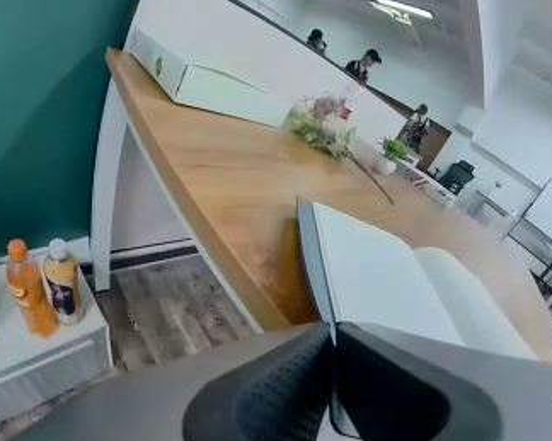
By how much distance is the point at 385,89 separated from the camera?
464.1 centimetres

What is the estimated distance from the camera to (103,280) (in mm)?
815

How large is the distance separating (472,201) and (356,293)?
5.064 meters

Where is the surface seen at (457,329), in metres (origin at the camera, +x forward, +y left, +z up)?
(0.178, -0.150, -0.098)

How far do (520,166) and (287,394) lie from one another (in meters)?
5.232

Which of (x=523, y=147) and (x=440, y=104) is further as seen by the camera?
(x=440, y=104)

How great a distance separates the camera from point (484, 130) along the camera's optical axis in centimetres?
347.2

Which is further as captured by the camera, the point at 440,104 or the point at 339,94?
the point at 440,104

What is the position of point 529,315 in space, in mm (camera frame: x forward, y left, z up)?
(290, -405, -173)

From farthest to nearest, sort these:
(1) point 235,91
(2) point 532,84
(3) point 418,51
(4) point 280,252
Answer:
(3) point 418,51 → (2) point 532,84 → (1) point 235,91 → (4) point 280,252

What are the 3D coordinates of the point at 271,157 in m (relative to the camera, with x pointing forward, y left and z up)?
(0.354, 0.007, 0.088)

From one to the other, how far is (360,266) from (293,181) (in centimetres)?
16.5

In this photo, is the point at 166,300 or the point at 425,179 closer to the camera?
the point at 425,179

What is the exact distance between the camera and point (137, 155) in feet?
2.346

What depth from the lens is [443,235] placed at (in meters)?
0.430

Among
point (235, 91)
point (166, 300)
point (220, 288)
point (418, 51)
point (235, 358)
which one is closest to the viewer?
point (235, 358)

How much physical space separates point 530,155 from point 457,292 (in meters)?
5.064

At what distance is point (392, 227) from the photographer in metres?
0.345

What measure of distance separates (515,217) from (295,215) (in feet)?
16.455

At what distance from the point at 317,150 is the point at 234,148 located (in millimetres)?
234

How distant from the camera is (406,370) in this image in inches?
2.56

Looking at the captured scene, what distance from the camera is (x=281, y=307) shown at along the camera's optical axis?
0.155 m

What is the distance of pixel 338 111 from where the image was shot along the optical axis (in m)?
0.536
